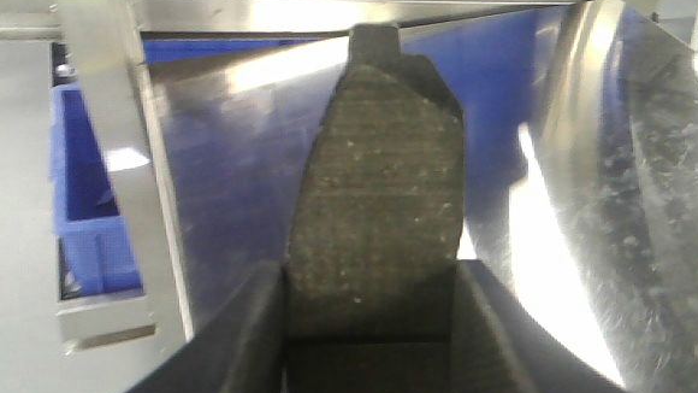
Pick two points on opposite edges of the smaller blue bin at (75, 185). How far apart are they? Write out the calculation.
Actual size ~ 30.1 cm
Opposite edges: (53, 117), (111, 291)
Size in pixels = sqrt((111 - 53)**2 + (291 - 117)**2) = 183 px
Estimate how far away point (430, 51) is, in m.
0.66
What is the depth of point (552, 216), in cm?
47.2
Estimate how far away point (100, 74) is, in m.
0.58
